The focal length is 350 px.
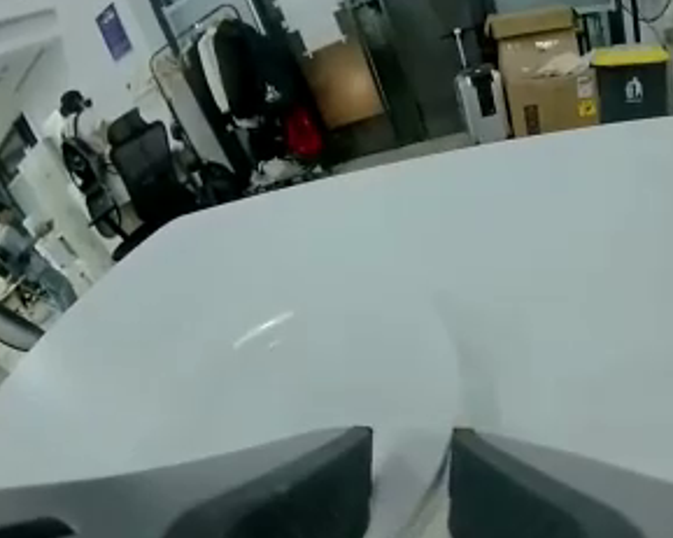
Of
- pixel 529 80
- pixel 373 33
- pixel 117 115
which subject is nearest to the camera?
pixel 529 80

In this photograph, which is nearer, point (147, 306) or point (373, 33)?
point (147, 306)

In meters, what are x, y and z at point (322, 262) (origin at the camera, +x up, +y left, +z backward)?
(0.005, 0.011, -0.280)

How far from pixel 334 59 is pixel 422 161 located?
8.723 ft

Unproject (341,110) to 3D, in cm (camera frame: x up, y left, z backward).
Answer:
(131.9, -0.6, -279.8)

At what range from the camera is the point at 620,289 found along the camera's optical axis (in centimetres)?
13.4

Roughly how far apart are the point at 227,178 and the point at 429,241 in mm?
2903

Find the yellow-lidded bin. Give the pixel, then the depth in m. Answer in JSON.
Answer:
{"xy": [629, 87], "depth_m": 1.225}

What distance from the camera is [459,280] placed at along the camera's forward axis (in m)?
0.194

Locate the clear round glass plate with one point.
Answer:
[329,357]

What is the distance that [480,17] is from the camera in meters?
1.968

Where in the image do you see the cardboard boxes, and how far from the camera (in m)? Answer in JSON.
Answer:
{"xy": [536, 78], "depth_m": 1.498}

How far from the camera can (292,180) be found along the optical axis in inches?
114.87

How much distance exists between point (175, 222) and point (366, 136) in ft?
8.436

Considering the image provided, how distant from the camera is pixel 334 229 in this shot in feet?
1.039

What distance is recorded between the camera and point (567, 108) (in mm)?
1479

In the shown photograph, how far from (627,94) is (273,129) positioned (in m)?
2.303

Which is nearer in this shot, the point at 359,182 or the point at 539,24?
the point at 359,182

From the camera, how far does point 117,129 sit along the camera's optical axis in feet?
7.127

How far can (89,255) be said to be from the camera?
384.0cm
